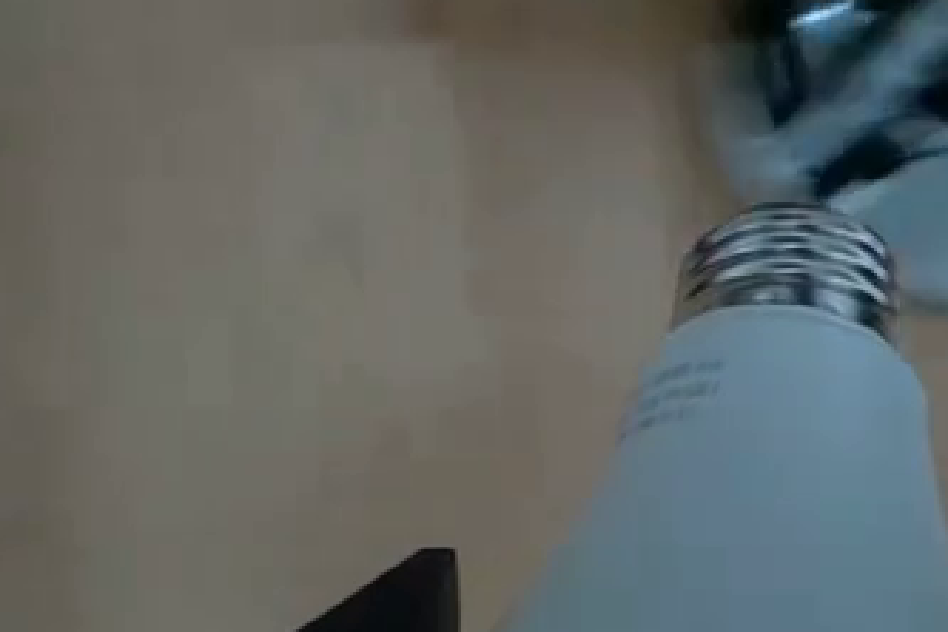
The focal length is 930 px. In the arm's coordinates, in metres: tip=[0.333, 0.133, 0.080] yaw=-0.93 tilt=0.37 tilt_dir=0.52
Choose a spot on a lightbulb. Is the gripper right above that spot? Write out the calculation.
Lightbulb: pixel (781, 505)
Going straight down, the gripper lands at: (689, 581)
Offset right in the image ≈ 0.002 m
Offset up in the image ≈ 0.011 m
Image right, in the arm's axes = (cos(yaw), sin(yaw)) = (cos(-0.93), sin(-0.93)) = (0.598, -0.802)
Image up, in the arm's axes = (-sin(yaw), cos(yaw)) = (0.802, 0.598)
Move = offset right * image right + offset up * image up = 0.002 * (0.598, -0.802) + 0.011 * (0.802, 0.598) = (0.010, 0.005) m
Target = tip + move = (0.333, 0.133) + (0.010, 0.005) = (0.343, 0.138) m
Length of the move = sqrt(0.010^2 + 0.005^2) = 0.011 m
Lined up (within 0.02 m)? 0.011 < 0.02, so yes
